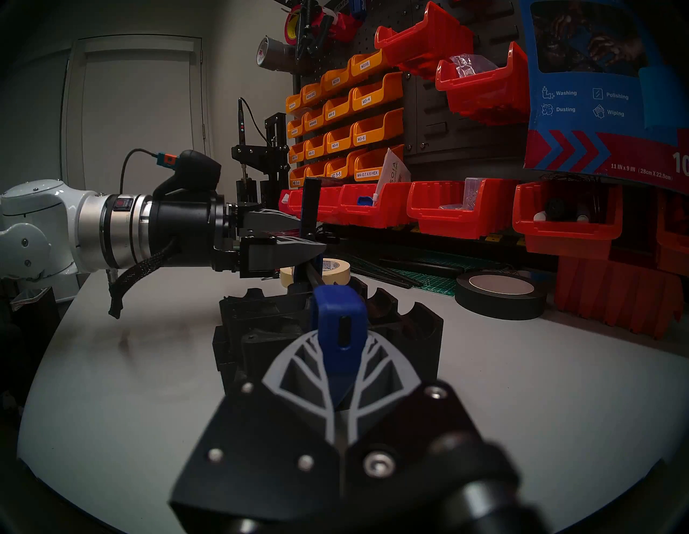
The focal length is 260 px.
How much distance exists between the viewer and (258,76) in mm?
1267

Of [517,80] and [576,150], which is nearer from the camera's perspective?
[576,150]

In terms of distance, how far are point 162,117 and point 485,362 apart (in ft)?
8.20

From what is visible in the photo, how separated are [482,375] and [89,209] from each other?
14.39 inches

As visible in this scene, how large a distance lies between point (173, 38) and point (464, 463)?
9.103 ft

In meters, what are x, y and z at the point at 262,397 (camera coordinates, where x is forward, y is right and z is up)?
(0.072, -0.022, -0.038)

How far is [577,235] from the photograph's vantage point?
0.691ft

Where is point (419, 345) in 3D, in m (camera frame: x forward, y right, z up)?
(0.150, 0.047, -0.047)

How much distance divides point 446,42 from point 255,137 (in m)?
1.30

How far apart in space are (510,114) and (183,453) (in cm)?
48.5

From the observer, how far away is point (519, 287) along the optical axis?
0.997 feet

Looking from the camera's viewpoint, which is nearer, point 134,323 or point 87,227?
point 87,227

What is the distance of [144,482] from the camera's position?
105 millimetres

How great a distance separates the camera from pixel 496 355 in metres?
0.21

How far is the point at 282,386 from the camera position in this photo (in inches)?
3.21

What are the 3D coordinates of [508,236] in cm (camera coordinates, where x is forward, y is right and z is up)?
(48.9, 33.1, 5.7)

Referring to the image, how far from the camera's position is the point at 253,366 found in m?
0.13

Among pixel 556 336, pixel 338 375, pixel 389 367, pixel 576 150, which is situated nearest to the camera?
pixel 389 367

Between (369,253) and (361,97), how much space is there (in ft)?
1.09

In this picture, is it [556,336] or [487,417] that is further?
[556,336]

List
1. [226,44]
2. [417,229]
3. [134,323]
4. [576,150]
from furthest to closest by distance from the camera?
[226,44], [417,229], [134,323], [576,150]

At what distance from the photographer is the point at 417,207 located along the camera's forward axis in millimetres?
364

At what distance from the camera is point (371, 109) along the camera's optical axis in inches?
23.00
